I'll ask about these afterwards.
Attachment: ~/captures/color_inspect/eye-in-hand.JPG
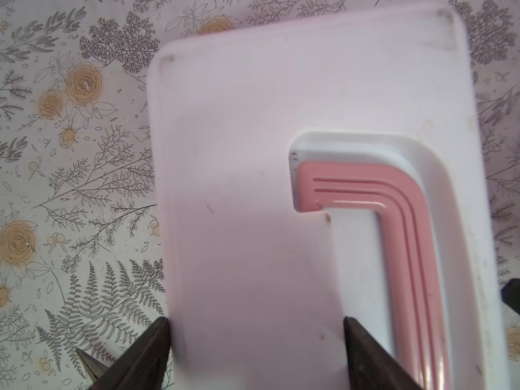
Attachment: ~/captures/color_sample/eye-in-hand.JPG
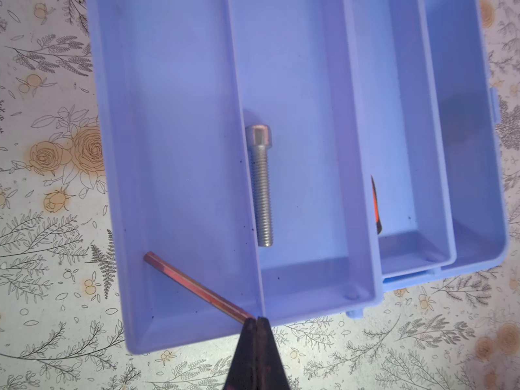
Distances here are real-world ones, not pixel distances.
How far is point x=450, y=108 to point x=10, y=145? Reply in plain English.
~430 mm
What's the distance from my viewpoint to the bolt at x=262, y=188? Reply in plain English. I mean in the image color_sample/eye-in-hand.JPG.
The camera is 115 mm from the bolt at x=262, y=188.
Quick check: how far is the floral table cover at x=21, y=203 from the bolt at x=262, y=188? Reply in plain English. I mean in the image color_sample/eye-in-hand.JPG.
About 235 mm.
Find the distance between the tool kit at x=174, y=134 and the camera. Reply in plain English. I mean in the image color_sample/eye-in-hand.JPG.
The tool kit at x=174, y=134 sits about 115 mm away.
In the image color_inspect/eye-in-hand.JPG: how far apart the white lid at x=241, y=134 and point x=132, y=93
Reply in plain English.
Around 199 mm, point to point.
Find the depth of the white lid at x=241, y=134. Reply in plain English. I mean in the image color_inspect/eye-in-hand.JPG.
95 mm from the camera.
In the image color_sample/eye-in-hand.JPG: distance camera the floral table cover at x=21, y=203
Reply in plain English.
That's 196 mm.
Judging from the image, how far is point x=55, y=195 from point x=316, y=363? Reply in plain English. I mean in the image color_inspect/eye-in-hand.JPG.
Roughly 286 mm in a straight line.
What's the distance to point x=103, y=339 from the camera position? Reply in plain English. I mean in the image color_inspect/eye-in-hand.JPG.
Maybe 218 mm.
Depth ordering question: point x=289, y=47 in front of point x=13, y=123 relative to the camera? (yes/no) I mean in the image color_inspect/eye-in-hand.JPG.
yes
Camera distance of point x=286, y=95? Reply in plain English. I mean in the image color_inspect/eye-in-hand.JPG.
Approximately 97 mm.
